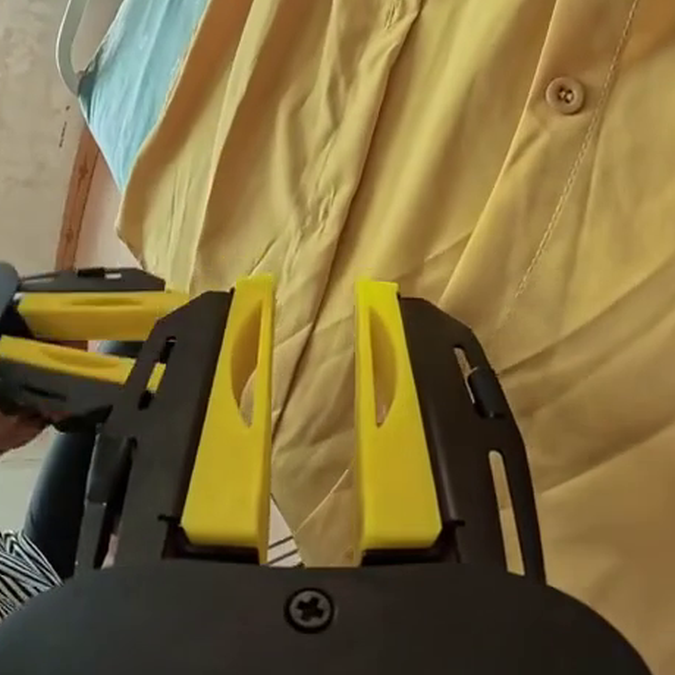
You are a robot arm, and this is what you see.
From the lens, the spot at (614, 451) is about 0.11 meters away.
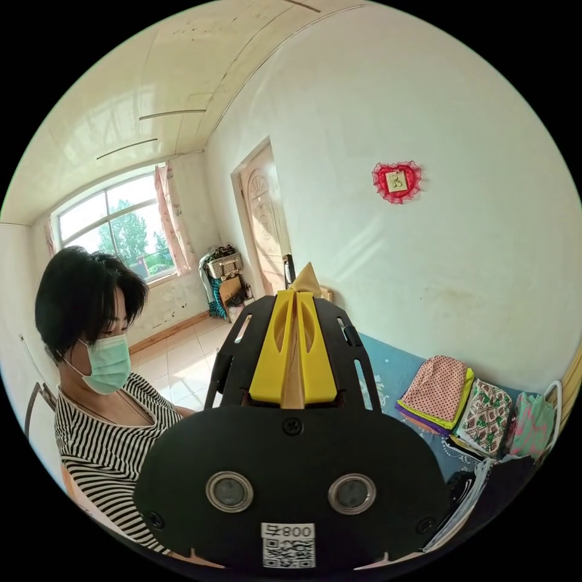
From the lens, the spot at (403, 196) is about 0.63 meters away.
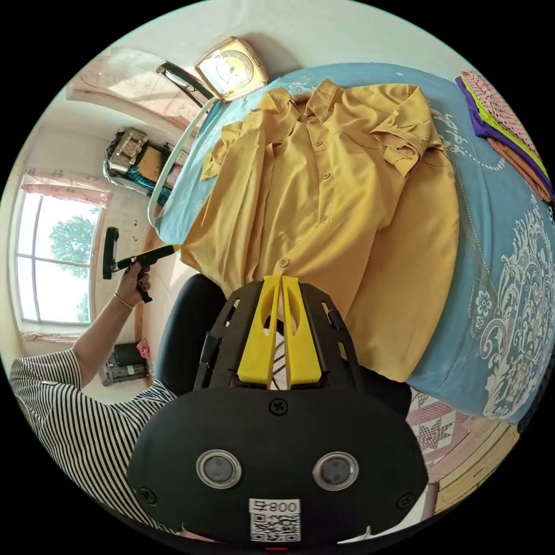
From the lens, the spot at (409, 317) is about 0.15 meters away.
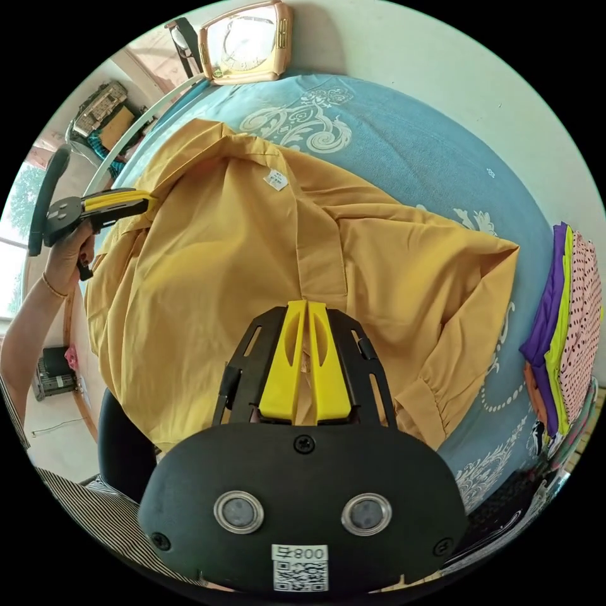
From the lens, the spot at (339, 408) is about 0.06 meters away.
